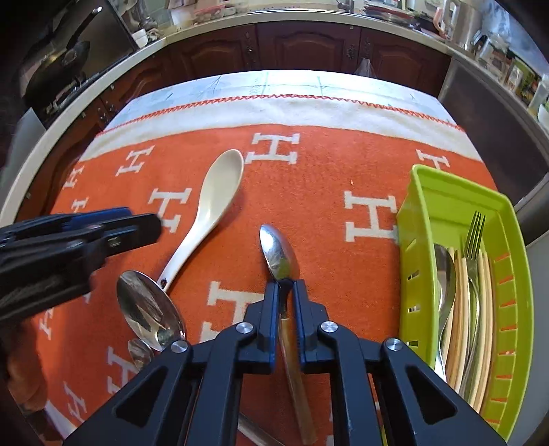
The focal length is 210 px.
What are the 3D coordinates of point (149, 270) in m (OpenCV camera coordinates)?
(-0.104, 0.028, 0.139)

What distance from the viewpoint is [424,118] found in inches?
8.60

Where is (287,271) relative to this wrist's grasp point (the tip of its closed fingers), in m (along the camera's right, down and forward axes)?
(0.001, -0.015, -0.004)

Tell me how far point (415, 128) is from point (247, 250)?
0.812 feet

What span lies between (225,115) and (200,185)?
0.113 meters

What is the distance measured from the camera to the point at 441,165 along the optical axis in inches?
6.89

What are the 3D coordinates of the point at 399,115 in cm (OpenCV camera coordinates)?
(15.2, -15.6, 21.6)

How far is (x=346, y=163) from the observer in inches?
6.87

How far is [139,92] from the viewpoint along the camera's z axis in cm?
44.7

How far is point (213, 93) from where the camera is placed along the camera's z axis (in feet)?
0.858

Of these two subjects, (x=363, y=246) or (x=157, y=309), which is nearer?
(x=157, y=309)

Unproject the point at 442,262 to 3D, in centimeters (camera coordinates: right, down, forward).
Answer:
(10.7, 1.9, 11.2)

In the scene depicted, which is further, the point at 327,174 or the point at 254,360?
the point at 327,174

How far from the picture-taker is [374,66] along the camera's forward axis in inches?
21.84

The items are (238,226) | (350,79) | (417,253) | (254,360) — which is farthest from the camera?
(350,79)

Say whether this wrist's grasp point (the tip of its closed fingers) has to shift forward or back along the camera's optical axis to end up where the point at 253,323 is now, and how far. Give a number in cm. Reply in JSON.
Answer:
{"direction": "back", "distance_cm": 4.8}

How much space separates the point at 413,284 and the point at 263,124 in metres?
0.204

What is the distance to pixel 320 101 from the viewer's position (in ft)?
0.743

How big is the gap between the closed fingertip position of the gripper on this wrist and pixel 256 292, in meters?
0.018

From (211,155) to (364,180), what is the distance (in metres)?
0.143

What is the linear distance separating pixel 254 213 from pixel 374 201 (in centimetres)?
9.4

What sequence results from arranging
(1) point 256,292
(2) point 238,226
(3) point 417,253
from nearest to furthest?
(3) point 417,253 < (1) point 256,292 < (2) point 238,226

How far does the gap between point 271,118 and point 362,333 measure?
221 millimetres

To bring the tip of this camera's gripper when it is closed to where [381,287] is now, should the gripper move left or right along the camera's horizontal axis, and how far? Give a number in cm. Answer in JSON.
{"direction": "right", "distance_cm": 6.3}

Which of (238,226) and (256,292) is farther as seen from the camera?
(238,226)

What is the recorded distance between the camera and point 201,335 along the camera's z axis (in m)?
0.118

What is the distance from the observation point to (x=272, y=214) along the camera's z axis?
6.08 inches
